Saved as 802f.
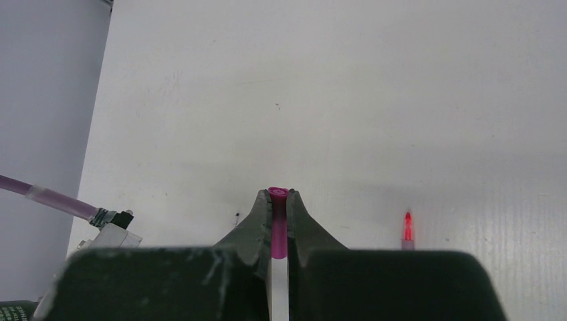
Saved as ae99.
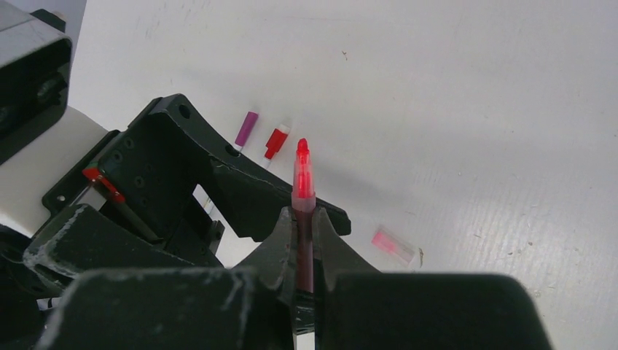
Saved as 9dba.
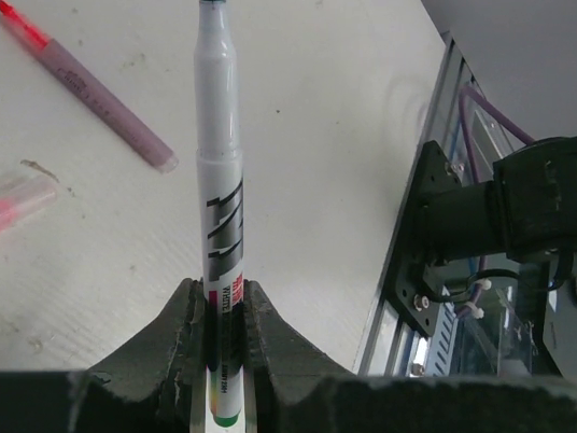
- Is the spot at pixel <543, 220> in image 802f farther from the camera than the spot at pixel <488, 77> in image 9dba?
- No
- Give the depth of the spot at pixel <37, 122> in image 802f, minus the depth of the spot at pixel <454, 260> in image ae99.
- 35.0 cm
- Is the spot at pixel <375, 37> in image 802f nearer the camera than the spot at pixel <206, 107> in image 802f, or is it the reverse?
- The spot at pixel <375, 37> in image 802f
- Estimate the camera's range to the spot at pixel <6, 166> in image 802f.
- 58.3 cm
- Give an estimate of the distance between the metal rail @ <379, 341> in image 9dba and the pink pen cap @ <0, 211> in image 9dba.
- 27.9 cm
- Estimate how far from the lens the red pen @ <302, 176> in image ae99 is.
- 13.6 cm
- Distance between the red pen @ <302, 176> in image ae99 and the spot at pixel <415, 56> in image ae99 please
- 22.3 cm
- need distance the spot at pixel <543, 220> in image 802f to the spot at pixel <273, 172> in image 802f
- 26.1 cm
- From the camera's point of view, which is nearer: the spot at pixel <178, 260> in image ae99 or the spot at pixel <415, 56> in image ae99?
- The spot at pixel <178, 260> in image ae99
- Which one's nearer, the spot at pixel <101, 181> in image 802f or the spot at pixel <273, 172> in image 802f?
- The spot at pixel <273, 172> in image 802f
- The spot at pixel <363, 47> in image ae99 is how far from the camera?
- 31.9 cm
